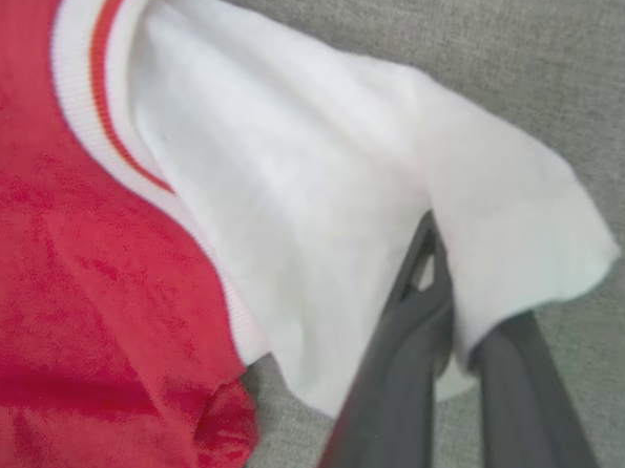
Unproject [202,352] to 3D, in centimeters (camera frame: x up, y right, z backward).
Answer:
(-3.0, -2.7, -14.7)

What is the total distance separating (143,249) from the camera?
15.0cm

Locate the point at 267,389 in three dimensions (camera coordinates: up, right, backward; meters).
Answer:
(-0.046, -0.012, -0.163)

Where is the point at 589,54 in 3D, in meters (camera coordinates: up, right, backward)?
(0.050, 0.075, -0.124)

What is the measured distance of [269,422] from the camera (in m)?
0.165

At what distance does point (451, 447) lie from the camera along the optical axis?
15.2 centimetres

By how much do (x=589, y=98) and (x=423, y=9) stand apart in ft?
0.171

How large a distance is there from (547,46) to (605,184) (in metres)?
0.042

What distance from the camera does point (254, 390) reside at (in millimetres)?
164

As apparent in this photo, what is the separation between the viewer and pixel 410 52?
13.5 centimetres

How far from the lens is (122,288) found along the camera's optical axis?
15.2 cm

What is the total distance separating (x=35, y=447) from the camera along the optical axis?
6.41 inches

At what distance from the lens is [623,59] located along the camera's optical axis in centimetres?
12.2

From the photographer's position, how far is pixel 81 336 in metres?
0.170

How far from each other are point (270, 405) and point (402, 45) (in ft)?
0.368
